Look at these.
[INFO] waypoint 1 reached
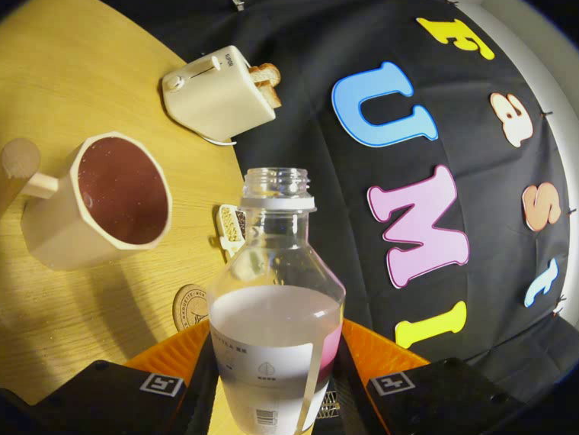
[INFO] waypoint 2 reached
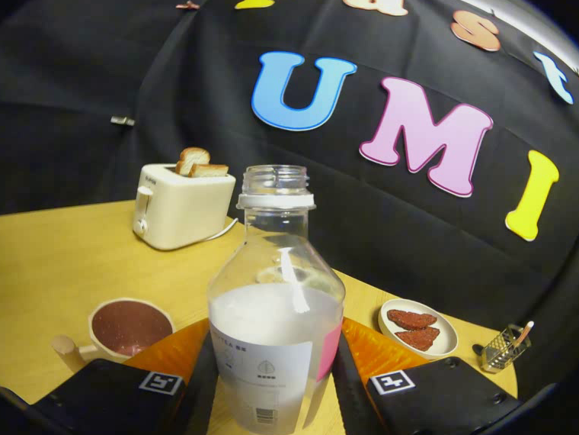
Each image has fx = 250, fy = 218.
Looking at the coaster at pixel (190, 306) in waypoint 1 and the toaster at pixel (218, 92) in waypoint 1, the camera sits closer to the coaster.
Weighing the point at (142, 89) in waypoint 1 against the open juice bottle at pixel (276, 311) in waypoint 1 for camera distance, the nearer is the open juice bottle at pixel (276, 311) in waypoint 1.
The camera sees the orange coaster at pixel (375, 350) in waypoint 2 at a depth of 10 cm.
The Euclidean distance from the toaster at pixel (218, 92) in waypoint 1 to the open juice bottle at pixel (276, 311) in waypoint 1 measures 37 cm.
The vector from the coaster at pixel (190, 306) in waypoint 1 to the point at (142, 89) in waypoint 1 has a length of 37 cm.
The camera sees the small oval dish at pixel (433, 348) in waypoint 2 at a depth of 34 cm.
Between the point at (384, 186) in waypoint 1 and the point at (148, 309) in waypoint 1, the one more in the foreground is the point at (148, 309) in waypoint 1.
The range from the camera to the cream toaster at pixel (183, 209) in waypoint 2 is 43 cm.
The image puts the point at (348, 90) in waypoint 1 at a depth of 65 cm.
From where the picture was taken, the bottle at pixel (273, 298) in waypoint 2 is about 9 cm away.
